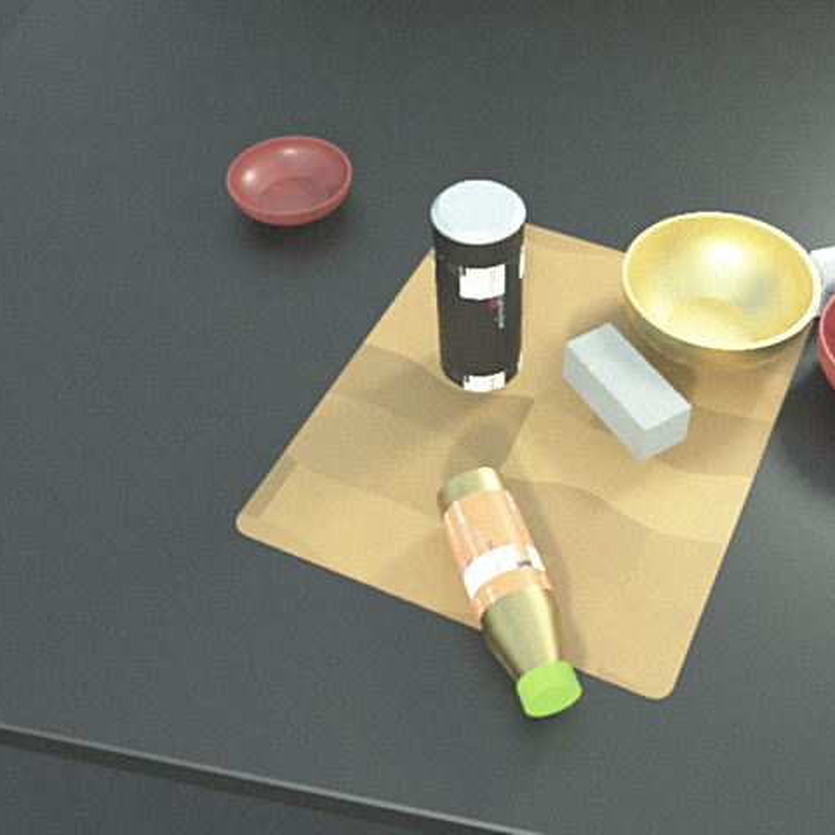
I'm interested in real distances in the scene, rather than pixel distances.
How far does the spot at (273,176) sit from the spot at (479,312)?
278 millimetres

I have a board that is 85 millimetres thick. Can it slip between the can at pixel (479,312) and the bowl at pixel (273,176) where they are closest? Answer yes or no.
Yes

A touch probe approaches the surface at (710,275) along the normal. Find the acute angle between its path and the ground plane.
53°

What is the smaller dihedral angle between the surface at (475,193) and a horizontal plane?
0°

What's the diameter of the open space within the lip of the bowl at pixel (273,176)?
87 millimetres

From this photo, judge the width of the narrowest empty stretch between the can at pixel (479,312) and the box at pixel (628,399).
28 millimetres

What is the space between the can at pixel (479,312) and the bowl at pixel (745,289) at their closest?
67 millimetres

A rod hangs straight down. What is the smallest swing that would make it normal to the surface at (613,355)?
0°

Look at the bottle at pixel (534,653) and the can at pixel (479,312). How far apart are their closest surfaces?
86 millimetres

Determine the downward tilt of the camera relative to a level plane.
50°

